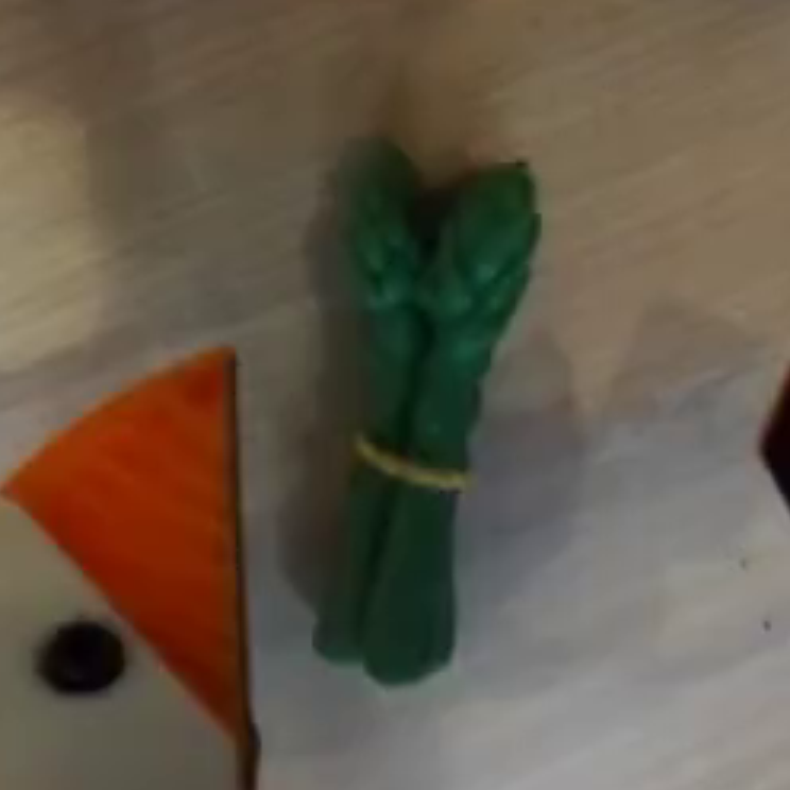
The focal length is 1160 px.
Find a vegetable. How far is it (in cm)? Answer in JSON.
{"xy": [418, 418], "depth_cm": 21.4}
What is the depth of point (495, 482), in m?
0.242
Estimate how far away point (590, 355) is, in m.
0.241
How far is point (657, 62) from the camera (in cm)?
23.3
